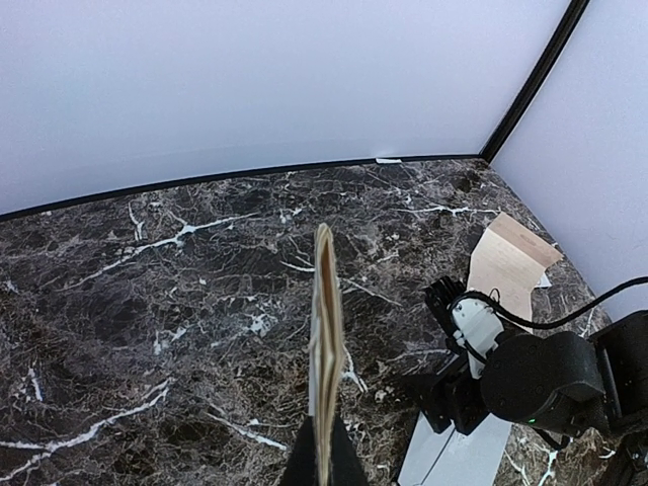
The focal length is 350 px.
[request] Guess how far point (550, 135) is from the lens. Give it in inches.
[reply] Depth: 27.8 in.
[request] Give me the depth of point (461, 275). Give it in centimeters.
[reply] Close to 52.1 cm.
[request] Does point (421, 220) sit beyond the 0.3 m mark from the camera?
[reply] Yes.
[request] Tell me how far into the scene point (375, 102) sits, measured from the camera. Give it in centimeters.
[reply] Maybe 57.2 cm.
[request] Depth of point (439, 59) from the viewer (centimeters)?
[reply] About 54.8 cm from the camera.
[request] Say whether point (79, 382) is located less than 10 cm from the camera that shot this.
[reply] No.
